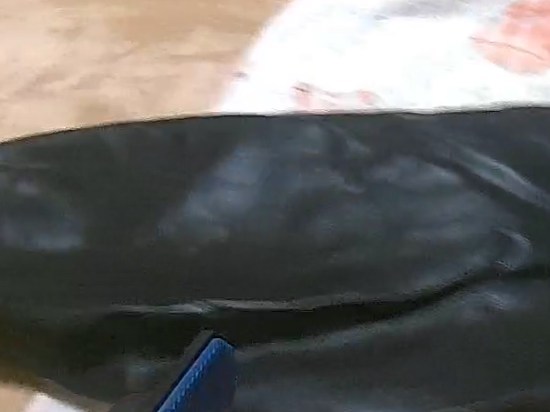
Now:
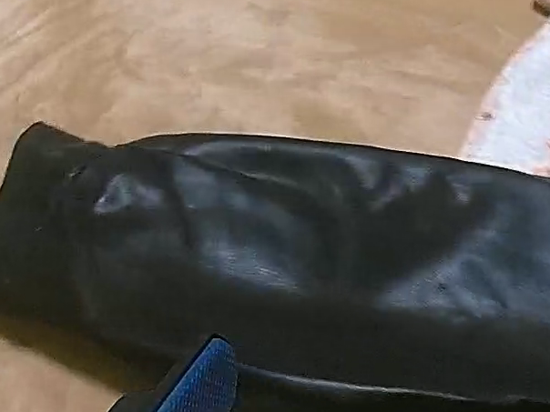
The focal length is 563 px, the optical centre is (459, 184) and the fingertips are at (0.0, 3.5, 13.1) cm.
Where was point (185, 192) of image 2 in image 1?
out of view
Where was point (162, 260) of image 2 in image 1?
out of view
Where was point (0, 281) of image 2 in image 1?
out of view
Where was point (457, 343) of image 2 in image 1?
[192, 271]
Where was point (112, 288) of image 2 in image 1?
out of view
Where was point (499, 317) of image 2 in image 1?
[229, 242]
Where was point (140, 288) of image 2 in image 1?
out of view
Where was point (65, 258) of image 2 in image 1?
out of view
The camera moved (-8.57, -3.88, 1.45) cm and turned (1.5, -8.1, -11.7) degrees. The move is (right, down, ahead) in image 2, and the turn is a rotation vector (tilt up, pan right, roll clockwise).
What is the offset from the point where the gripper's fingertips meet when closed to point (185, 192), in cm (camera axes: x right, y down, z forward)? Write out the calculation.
Match in image 1: out of view, so can't triangulate
Depth ≈ 21.0 cm
Right of the camera ≈ -11.2 cm
Down from the camera ≈ 0.3 cm
From the fingertips = (right, down, depth) - fingertips = (-11.2, 0.3, 21.0) - (0.0, 3.5, 13.1) = (-11.2, -3.2, 7.9) cm
Would closing now pinch that exact spot? no
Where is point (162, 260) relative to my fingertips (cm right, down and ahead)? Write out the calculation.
Match in image 1: out of view, so can't triangulate
Depth ≈ 18.6 cm
Right of the camera ≈ -11.0 cm
Down from the camera ≈ 2.8 cm
From the fingertips = (right, down, depth) - fingertips = (-11.0, 2.8, 18.6) - (0.0, 3.5, 13.1) = (-11.0, -0.7, 5.5) cm
Would closing now pinch that exact spot? no
